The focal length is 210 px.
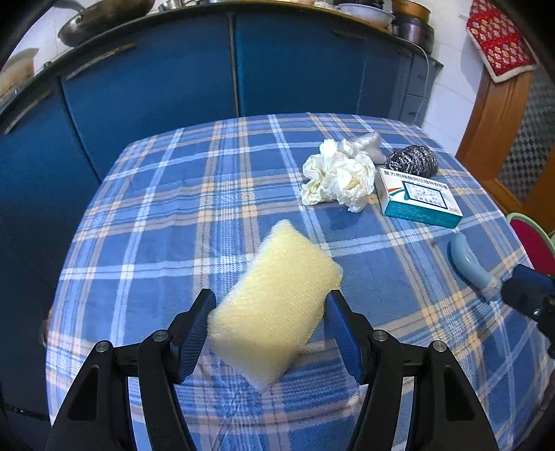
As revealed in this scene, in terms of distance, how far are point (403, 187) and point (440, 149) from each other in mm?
239

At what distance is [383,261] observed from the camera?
143 millimetres

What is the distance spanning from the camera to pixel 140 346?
6.3 centimetres

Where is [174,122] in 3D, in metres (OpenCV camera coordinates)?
(-0.221, -0.258, 0.396)

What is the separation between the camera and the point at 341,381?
95 millimetres

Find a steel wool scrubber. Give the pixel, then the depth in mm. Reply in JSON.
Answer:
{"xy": [412, 160], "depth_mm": 179}

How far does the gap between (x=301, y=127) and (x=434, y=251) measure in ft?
0.778

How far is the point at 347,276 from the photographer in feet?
0.448

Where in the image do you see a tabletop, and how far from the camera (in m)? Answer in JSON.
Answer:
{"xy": [166, 194], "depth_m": 0.195}

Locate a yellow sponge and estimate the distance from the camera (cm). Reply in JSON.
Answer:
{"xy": [277, 298], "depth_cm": 10.2}

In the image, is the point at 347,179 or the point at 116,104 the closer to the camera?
the point at 347,179

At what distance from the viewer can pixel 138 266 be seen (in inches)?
5.67

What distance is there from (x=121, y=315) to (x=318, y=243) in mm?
156

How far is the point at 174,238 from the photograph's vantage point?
0.160m

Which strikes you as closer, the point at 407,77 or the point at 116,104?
the point at 116,104

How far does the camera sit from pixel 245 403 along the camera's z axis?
3.53 inches

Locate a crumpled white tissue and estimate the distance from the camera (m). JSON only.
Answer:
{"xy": [338, 178], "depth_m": 0.143}

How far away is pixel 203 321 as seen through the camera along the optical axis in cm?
9.3

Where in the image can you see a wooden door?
(502, 115)

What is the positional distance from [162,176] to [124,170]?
0.088 meters

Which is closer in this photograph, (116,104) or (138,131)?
(116,104)

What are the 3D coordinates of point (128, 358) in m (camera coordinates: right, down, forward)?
(-0.058, 0.048, 0.061)
